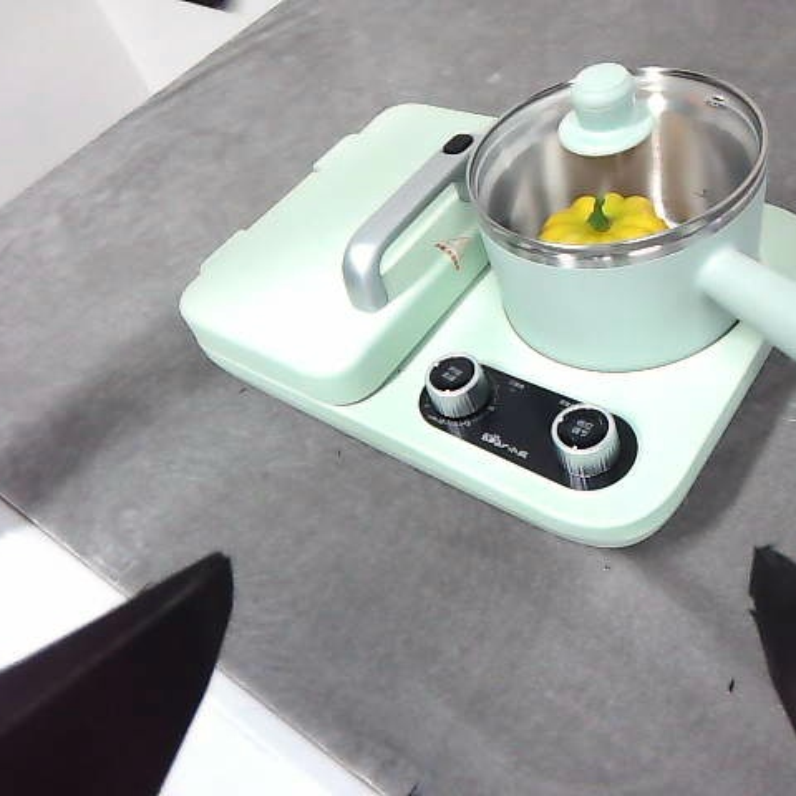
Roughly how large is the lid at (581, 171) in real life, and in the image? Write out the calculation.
Physical span ≈ 15.5 cm
Opposite edges: (472, 201), (764, 123)
Span in the image = √((764 - 472)² + (201 - 123)²) = 302 px
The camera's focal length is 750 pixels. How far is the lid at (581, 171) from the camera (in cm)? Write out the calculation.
Depth = focal length × physical span / span in the image = 750 × 15.5 / 302 = 38.5 cm
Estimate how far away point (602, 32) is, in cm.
77.2
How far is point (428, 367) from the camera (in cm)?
42.6
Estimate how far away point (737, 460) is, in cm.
43.0
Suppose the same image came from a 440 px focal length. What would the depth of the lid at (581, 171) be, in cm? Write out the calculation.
Depth = focal length × physical span / span in the image = 440 × 15.5 / 302 = 22.6 cm
